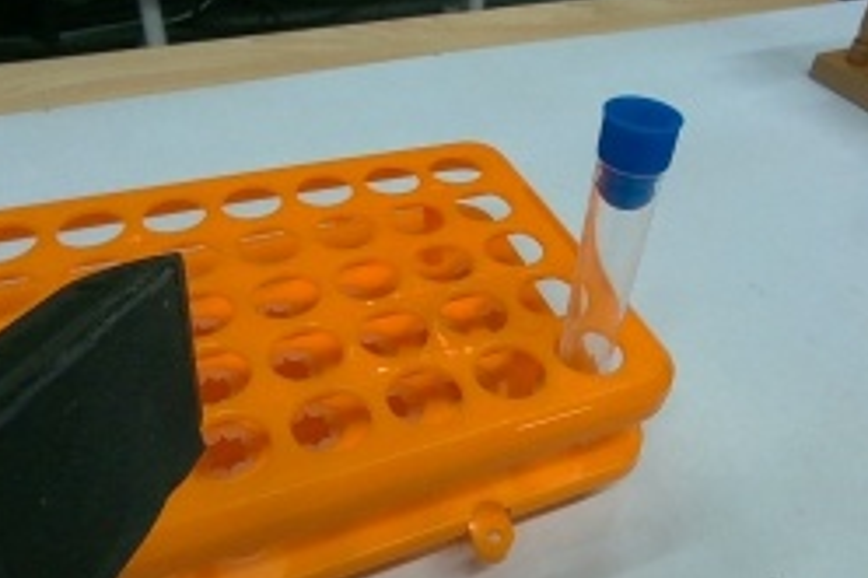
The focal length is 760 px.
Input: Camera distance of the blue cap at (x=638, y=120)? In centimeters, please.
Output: About 15.3 centimeters.
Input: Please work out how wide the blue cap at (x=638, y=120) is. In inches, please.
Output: About 0.6 inches.
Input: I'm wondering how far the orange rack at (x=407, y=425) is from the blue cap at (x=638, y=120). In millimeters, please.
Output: About 84 millimeters.
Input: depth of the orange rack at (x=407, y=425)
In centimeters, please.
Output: About 17.3 centimeters.
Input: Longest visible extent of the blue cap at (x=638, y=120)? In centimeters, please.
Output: About 2.3 centimeters.
